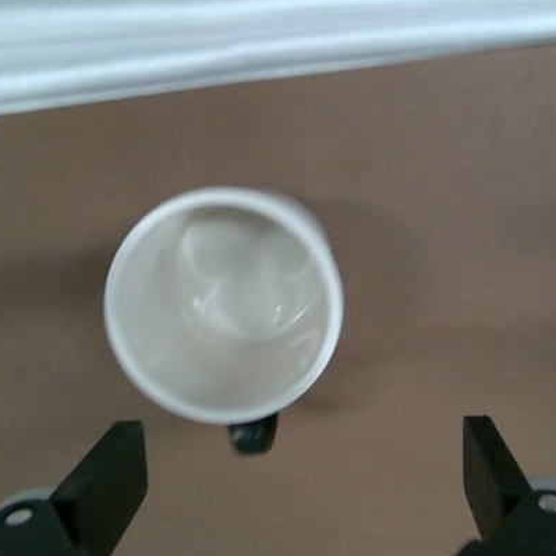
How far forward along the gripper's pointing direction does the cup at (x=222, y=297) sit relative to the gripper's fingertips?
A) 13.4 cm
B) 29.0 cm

A

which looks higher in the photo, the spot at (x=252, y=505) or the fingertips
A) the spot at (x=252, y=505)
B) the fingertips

B

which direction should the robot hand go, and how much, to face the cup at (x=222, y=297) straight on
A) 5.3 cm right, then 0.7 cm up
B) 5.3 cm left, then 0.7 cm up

B

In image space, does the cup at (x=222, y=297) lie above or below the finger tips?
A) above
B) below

A

